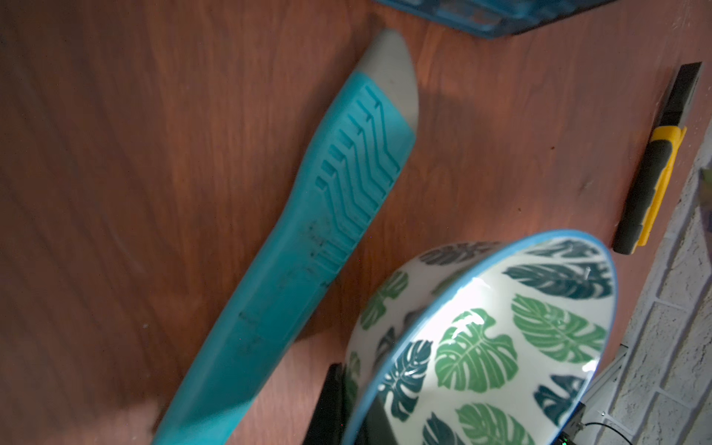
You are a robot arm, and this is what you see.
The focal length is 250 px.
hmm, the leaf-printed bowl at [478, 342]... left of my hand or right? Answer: right
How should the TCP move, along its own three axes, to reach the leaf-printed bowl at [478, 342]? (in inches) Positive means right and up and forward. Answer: (2.8, -1.0, 1.3)
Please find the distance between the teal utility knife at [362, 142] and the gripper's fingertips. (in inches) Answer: 3.1
